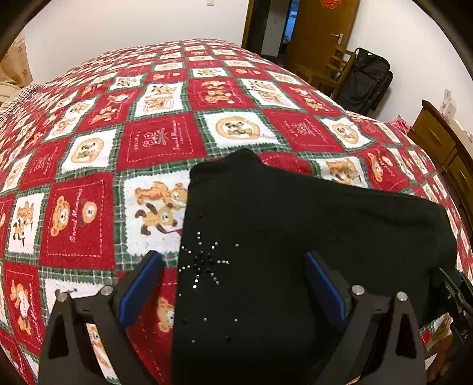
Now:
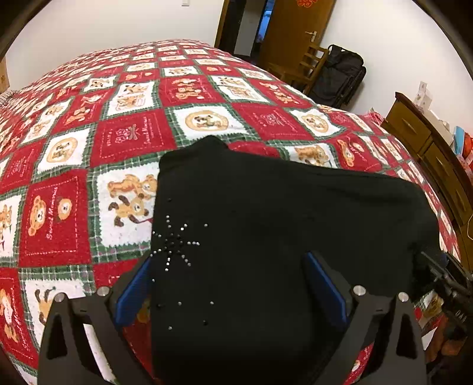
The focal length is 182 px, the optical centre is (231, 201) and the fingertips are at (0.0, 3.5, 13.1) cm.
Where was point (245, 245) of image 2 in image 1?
[275, 266]
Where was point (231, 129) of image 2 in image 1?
[262, 139]
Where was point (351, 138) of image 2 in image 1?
[381, 151]
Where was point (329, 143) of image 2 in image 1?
[359, 157]
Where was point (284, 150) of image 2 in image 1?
[315, 164]
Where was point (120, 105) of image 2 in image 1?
[147, 106]
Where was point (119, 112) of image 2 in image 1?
[147, 114]
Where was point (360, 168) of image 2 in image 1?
[388, 184]
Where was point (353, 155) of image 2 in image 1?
[381, 170]
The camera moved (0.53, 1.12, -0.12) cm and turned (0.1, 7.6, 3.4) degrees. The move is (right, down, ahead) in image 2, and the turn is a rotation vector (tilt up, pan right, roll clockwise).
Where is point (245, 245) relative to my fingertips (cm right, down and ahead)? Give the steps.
Same point in image 1: (275, 266)
Lens distortion: too large to triangulate
Estimated depth: about 10.5 cm
Right of the camera = (x - centre x) * depth / focal length = (245 - 231) * 10.5 / 182 = 0.8 cm
Down from the camera = (y - centre y) * depth / focal length = (245 - 201) * 10.5 / 182 = 2.5 cm
Offset = (right, down, depth) - fingertips = (0.8, 2.5, 10.5) - (0.0, 3.5, 13.1) = (0.8, -1.0, -2.6) cm
Would closing now pinch that exact spot? maybe
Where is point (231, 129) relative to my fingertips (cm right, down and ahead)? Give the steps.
Same point in image 1: (262, 139)
Lens distortion: small
Corrected for the turn = (262, 139) rotated by (-0.1, -7.6, -3.4) degrees = (234, 139)
Disparity in y = 139 - 129 = 10 px
Pixels from centre = 139 - 201 = -62 px
Depth = (focal length * move down - pixels from centre * move ahead) / disparity = (182 * 1.12 - (-62) * (-0.12)) / 10 = (203.84 - 7.44) / 10 = 196.4 / 10 = 19.6 cm
Right of the camera: about 0.0 cm
Down from the camera: about -8.3 cm
Offset = (right, down, depth) - fingertips = (0.0, -8.3, 19.6) - (0.0, 3.5, 13.1) = (0.0, -11.8, 6.5) cm
Would closing now pinch that exact spot? no
